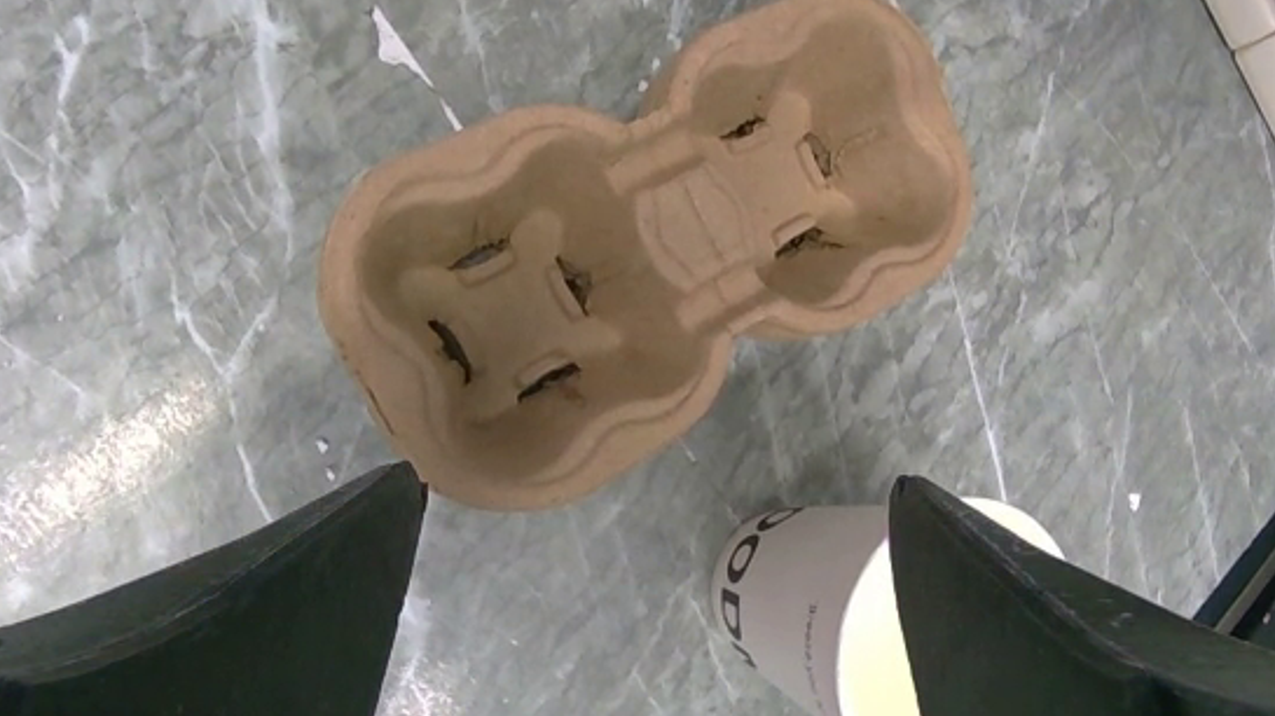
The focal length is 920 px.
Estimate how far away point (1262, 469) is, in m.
0.484
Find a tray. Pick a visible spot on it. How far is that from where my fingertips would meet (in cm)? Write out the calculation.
Where the fingertips would meet: pixel (650, 494), depth ≈ 14.9 cm
Tray: pixel (644, 239), depth ≈ 27.3 cm
Ahead = object depth − fingertip depth = 27.3 − 14.9 = 12.4 cm
Right of the fingertips ≈ -0.7 cm
Down from the fingertips ≈ -6.1 cm
Straight-line distance = √(ahead² + right² + down²) = √(12.4² + (-0.7)² + (-6.1)²) = 13.8 cm
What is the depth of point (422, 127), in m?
0.313
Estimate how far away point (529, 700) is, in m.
0.323
